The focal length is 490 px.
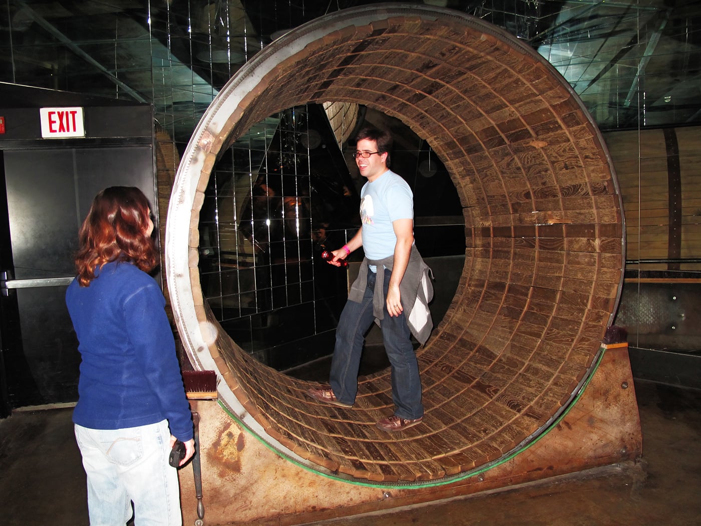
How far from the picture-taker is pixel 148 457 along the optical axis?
1749 millimetres

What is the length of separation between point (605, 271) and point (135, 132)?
3.78 m

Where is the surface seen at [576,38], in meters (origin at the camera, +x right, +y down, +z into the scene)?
(2.45, -2.44, 5.35)

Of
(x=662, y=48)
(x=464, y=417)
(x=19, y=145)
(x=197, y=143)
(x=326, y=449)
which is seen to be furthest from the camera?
(x=662, y=48)

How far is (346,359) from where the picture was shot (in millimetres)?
3363

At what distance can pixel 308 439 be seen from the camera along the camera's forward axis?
2.79m

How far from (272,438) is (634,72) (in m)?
5.13

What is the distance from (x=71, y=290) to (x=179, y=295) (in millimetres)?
510

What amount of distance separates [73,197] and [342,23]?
3099 mm

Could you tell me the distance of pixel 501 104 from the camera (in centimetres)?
346

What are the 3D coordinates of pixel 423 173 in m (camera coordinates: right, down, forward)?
(0.92, -1.14, 6.23)

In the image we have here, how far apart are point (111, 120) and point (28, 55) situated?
3.09 feet

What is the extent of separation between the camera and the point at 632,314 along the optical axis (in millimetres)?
5301

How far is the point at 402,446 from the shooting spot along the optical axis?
3.09 metres

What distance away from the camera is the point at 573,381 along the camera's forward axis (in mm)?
3207

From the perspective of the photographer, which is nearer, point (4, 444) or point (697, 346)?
point (4, 444)

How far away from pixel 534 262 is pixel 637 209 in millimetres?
2073

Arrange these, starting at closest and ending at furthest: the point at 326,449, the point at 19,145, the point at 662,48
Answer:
the point at 326,449 → the point at 19,145 → the point at 662,48

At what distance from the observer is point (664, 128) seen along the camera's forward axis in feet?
16.7

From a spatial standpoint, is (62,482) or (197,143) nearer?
(197,143)

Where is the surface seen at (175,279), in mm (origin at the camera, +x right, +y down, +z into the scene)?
(-787, 73, 2211)

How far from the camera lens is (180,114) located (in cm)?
433

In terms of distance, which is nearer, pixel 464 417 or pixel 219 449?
pixel 219 449
